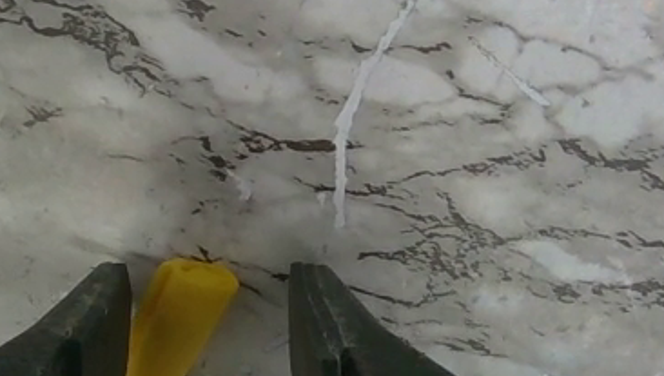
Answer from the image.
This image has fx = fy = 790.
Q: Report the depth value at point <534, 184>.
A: About 14.6 centimetres
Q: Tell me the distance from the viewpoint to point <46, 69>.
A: About 13.9 centimetres
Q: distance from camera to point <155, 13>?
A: About 13.6 centimetres
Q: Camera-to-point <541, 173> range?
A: About 14.5 centimetres
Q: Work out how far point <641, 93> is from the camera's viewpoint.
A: About 14.1 centimetres
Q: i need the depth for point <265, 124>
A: About 14.3 centimetres
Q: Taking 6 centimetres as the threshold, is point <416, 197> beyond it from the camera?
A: Yes
